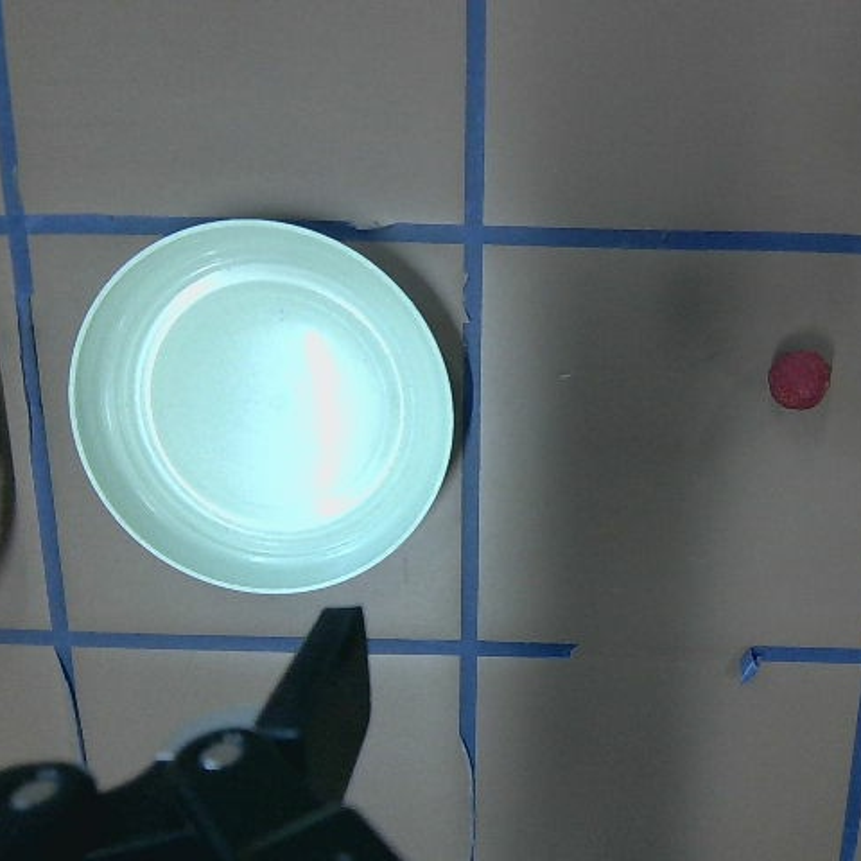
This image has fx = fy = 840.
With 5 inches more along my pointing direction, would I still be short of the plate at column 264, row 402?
yes

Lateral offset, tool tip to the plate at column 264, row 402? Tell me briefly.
Just about 6.8 inches to the left.

